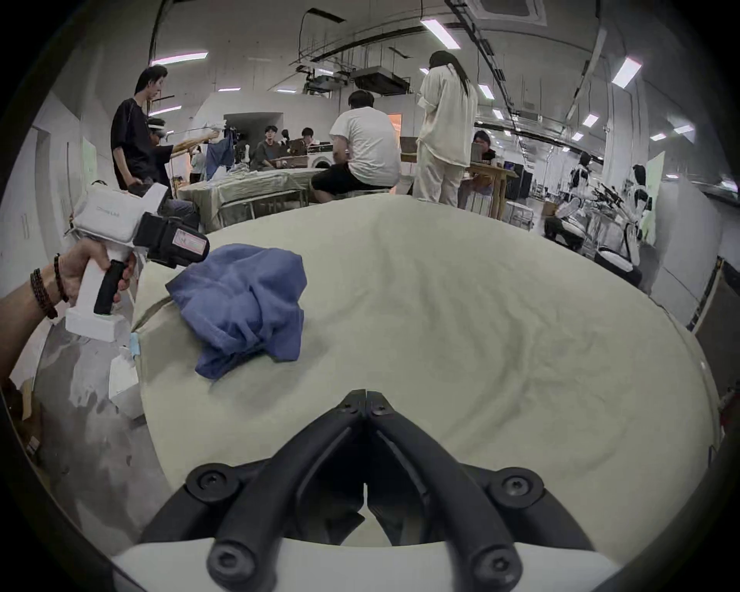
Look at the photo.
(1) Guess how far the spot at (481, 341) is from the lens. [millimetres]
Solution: Around 245 millimetres
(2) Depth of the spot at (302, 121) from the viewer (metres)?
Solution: Around 4.92 metres
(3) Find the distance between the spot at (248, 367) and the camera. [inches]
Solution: Around 8 inches
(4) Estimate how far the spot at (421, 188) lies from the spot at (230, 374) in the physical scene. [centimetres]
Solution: Around 145 centimetres
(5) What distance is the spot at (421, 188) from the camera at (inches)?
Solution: Around 51 inches
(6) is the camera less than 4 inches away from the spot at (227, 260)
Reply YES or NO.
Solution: NO
